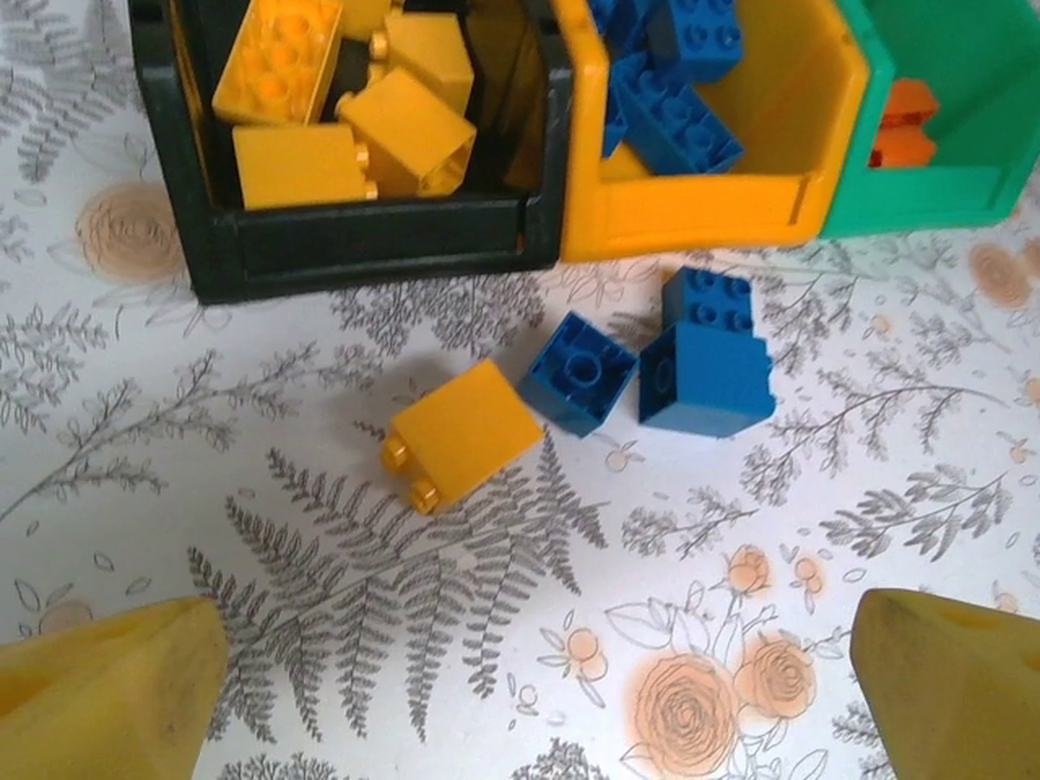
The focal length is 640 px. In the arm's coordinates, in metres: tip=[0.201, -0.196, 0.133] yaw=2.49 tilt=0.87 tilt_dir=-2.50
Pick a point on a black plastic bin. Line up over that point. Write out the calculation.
Black plastic bin: pixel (499, 226)
Going straight down, the gripper lands at: (422, 631)
Gap right in the image: about 0.015 m
Gap up in the image: about 0.127 m
Image right, in the arm's axes = (cos(yaw), sin(yaw)) = (cos(2.49), sin(2.49)) = (-0.795, 0.606)
Image up, in the arm's axes = (-sin(yaw), cos(yaw)) = (-0.606, -0.795)
Move = gap right * image right + gap up * image up = 0.015 * (-0.795, 0.606) + 0.127 * (-0.606, -0.795) = (-0.089, -0.092) m
Goal = tip + move = (0.201, -0.196) + (-0.089, -0.092) = (0.112, -0.288) m
Distance to move = sqrt((-0.089)^2 + (-0.092)^2) = 0.128 m
Lined up before the move (within 0.02 m)? 0.128 >= 0.02, so no
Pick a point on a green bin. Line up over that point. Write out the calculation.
Green bin: pixel (972, 49)
Going straight down, the gripper lands at: (422, 631)
Gap right in the image: about 0.245 m
Gap up in the image: about 0.258 m
Image right, in the arm's axes = (cos(yaw), sin(yaw)) = (cos(2.49), sin(2.49)) = (-0.795, 0.606)
Image up, in the arm's axes = (-sin(yaw), cos(yaw)) = (-0.606, -0.795)
Move = gap right * image right + gap up * image up = 0.245 * (-0.795, 0.606) + 0.258 * (-0.606, -0.795) = (-0.351, -0.057) m
Goal = tip + move = (0.201, -0.196) + (-0.351, -0.057) = (-0.150, -0.253) m
Distance to move = sqrt((-0.351)^2 + (-0.057)^2) = 0.356 m
Lined up before the move (within 0.02 m)? 0.356 >= 0.02, so no
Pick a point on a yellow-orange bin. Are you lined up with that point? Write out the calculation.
Yellow-orange bin: pixel (788, 101)
Going straight down, the gripper lands at: (422, 631)
Gap right in the image: about 0.133 m
Gap up in the image: about 0.201 m
Image right, in the arm's axes = (cos(yaw), sin(yaw)) = (cos(2.49), sin(2.49)) = (-0.795, 0.606)
Image up, in the arm's axes = (-sin(yaw), cos(yaw)) = (-0.606, -0.795)
Move = gap right * image right + gap up * image up = 0.133 * (-0.795, 0.606) + 0.201 * (-0.606, -0.795) = (-0.228, -0.079) m
Goal = tip + move = (0.201, -0.196) + (-0.228, -0.079) = (-0.027, -0.275) m
Distance to move = sqrt((-0.228)^2 + (-0.079)^2) = 0.241 m
Lined up (within 0.02 m)? 0.241 >= 0.02, so no
